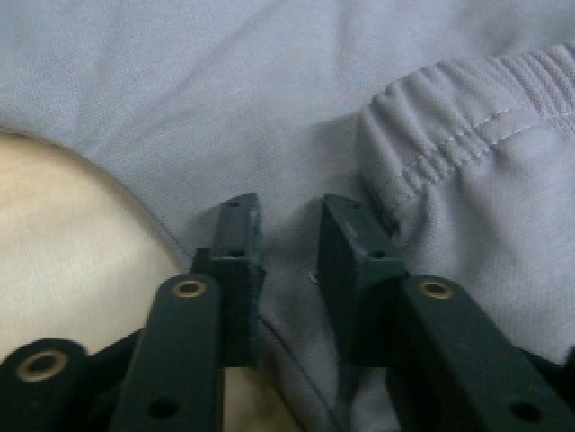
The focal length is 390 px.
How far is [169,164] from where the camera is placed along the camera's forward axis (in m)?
0.103

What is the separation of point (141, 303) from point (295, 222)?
48 millimetres

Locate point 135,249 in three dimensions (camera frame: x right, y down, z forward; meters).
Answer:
(-0.044, 0.010, 0.110)

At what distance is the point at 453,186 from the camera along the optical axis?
0.339 feet

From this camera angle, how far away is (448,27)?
167 millimetres

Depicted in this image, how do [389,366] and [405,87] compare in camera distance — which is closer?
[389,366]

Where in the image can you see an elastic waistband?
[502, 99]

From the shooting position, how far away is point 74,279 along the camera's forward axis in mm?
104

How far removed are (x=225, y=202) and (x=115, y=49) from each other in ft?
0.219

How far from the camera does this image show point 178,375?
0.052m

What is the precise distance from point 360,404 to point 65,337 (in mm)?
76

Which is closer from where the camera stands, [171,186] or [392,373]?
[392,373]

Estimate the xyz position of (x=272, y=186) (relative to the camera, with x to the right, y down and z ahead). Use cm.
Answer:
(-0.4, -0.8, 10.8)

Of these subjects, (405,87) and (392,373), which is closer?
(392,373)

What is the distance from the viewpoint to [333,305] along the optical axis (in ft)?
0.284

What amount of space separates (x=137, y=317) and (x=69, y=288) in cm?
2.1

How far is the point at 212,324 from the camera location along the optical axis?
0.202ft

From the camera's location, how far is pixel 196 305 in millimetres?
66
